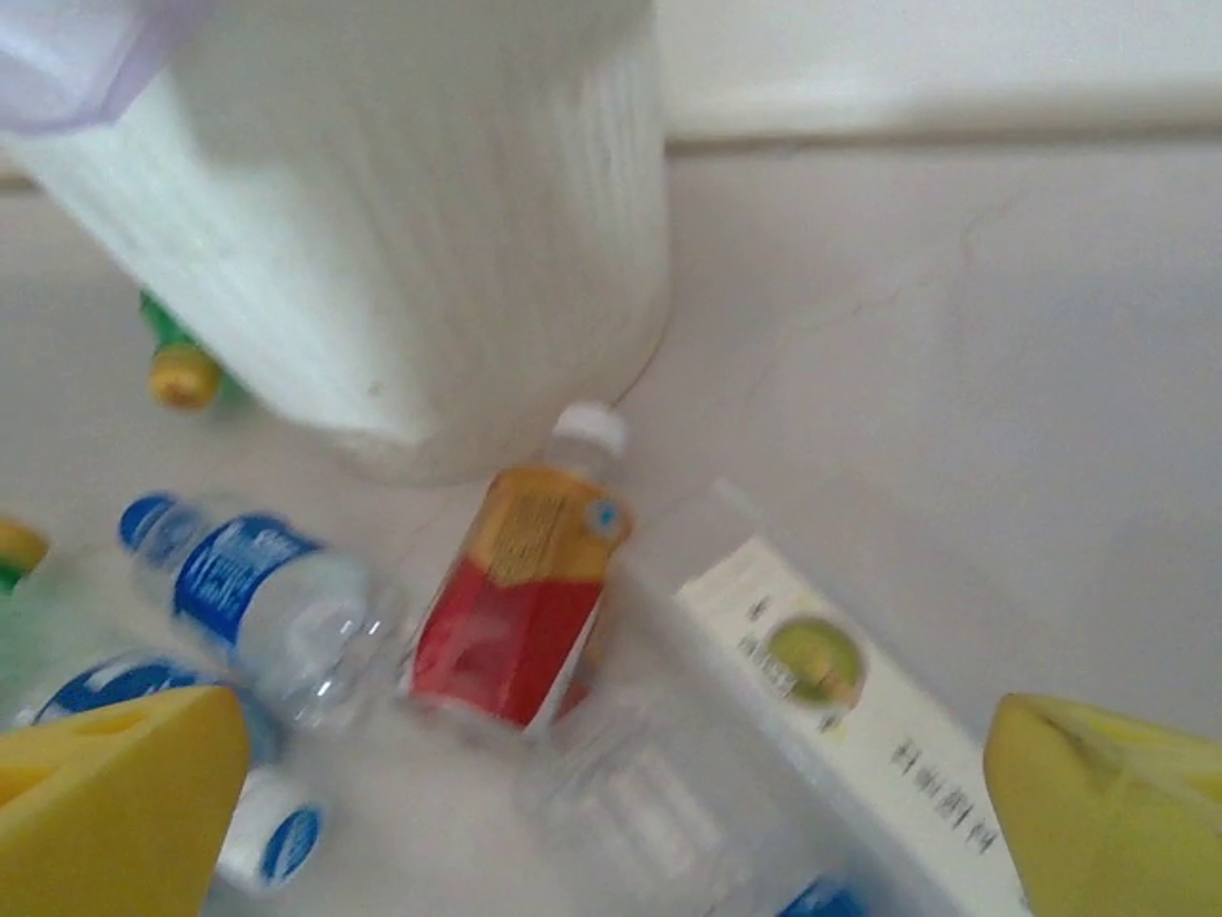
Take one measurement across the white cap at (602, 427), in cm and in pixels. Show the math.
Actual size ≈ 2.8 cm
Opposite edges: (561, 413), (628, 437)
Size in the image = √((628 − 561)² + (437 − 413)²) = 71 px
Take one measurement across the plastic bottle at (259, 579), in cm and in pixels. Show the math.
Actual size ≈ 4.9 cm
Opposite edges: (217, 652), (289, 528)
Size in the image = √((289 − 217)² + (652 − 528)²) = 143 px
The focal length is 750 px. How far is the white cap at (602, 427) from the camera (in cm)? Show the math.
Distance from the camera = focal length × actual size ÷ size in the image = 750 × 2.8 ÷ 71 = 29.6 cm
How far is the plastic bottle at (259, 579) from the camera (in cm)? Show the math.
Distance from the camera = focal length × actual size ÷ size in the image = 750 × 4.9 ÷ 143 = 25.7 cm
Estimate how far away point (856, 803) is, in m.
0.19
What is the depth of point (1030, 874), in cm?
8.6
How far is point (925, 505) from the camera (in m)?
0.30
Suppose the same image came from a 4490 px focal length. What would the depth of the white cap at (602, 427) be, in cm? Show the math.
Distance from the camera = focal length × actual size ÷ size in the image = 4490 × 2.8 ÷ 71 = 177.1 cm
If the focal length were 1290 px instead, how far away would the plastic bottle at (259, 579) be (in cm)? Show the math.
Distance from the camera = focal length × actual size ÷ size in the image = 1290 × 4.9 ÷ 143 = 44.2 cm
